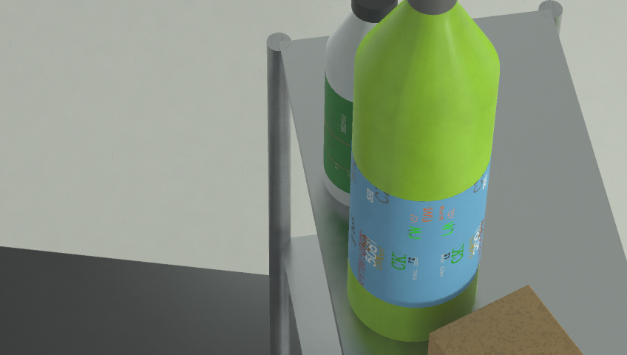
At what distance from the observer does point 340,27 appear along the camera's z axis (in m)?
1.579

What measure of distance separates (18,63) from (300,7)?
40.6 cm

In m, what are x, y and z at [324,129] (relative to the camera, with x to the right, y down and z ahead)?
(0.007, -0.033, 1.654)

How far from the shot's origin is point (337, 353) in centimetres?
189.8

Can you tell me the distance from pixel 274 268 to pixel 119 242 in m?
1.204

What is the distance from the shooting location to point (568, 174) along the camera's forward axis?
5.576ft

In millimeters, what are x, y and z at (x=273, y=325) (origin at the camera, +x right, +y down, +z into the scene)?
(-34, 126, 2052)

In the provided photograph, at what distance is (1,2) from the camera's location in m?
3.426

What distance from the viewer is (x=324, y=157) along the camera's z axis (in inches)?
65.78

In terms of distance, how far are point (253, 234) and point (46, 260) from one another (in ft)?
3.052

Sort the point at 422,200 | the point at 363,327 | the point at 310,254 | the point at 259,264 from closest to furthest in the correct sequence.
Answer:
the point at 422,200, the point at 363,327, the point at 310,254, the point at 259,264

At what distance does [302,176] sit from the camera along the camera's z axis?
323.8cm

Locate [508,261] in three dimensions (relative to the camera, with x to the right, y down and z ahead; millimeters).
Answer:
(134, 58, 1653)

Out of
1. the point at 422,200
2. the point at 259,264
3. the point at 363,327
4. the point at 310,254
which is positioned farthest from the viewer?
the point at 259,264

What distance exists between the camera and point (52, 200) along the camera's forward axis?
3.209 metres

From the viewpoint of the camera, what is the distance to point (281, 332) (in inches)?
80.99

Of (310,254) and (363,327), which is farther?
(310,254)

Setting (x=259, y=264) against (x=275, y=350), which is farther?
(x=259, y=264)

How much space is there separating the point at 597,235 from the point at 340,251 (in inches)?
7.03

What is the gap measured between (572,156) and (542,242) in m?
0.080

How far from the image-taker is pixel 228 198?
321.4cm

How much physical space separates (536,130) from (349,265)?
20.3 centimetres
